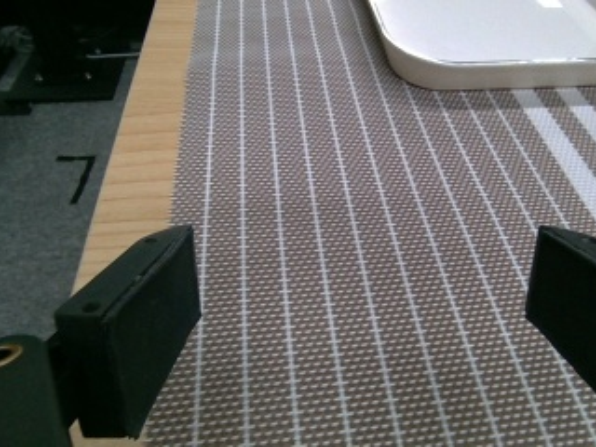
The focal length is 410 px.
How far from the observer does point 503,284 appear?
124mm

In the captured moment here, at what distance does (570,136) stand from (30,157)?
1204mm

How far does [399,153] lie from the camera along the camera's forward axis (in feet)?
0.523

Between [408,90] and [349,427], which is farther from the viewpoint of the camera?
[408,90]

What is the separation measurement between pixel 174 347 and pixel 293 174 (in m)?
0.086

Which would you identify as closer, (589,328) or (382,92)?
(589,328)

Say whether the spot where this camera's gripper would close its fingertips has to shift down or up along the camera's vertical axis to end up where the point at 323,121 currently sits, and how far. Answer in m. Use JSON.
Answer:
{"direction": "up", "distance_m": 0.050}

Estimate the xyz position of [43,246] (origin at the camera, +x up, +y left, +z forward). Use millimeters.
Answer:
(-50, 540, 899)

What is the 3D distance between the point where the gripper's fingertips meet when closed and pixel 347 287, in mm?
18

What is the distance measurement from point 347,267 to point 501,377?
0.054 metres

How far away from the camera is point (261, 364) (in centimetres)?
11.2

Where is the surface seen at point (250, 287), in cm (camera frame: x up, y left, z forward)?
(-2.0, 1.4, 12.6)

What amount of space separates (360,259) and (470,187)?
5.4 centimetres

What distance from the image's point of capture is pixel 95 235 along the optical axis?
139mm

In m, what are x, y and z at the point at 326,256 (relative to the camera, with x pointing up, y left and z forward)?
(-0.011, -0.010, 0.132)

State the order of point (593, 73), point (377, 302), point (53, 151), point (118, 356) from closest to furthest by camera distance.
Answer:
point (118, 356) < point (377, 302) < point (593, 73) < point (53, 151)

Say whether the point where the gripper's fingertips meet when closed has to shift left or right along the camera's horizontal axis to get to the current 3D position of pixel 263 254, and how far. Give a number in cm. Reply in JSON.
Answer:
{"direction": "left", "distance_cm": 2.9}

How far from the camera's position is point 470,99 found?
0.587ft

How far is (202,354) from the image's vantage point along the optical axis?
0.376 feet

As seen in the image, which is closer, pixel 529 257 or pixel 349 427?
pixel 349 427

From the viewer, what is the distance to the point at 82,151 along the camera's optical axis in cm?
107.3

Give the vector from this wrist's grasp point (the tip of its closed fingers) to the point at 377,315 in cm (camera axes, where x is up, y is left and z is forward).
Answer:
(-2.0, -0.6, 0.7)

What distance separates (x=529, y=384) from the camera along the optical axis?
106 mm

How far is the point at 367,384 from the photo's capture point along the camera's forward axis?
0.354ft

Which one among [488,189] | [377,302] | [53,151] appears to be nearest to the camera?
[377,302]

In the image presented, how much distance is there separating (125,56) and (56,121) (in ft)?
1.016

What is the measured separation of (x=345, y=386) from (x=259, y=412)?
2.3cm
